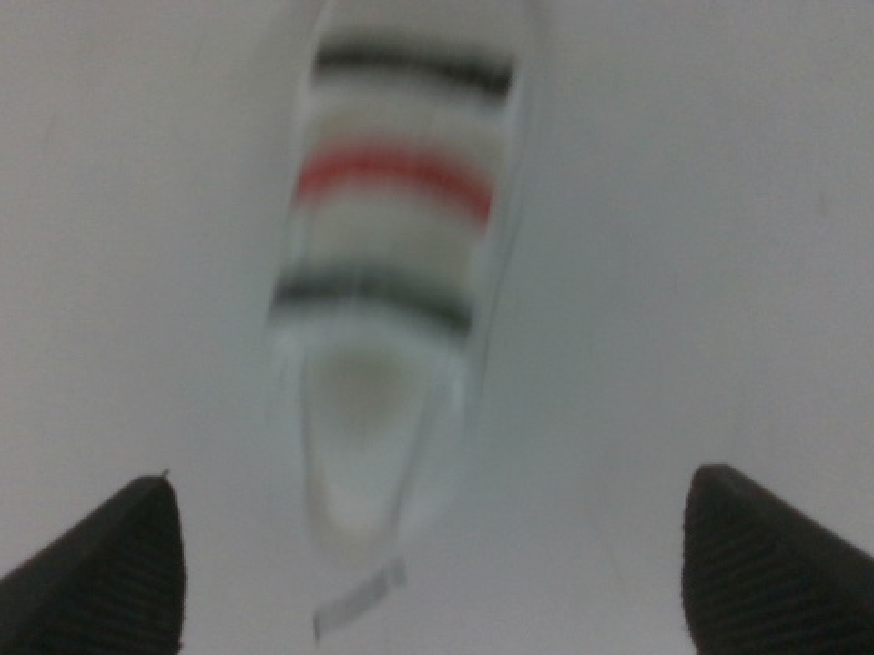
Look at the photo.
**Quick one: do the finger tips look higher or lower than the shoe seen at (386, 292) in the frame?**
lower

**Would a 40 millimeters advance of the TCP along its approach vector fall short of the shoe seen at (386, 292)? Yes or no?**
yes

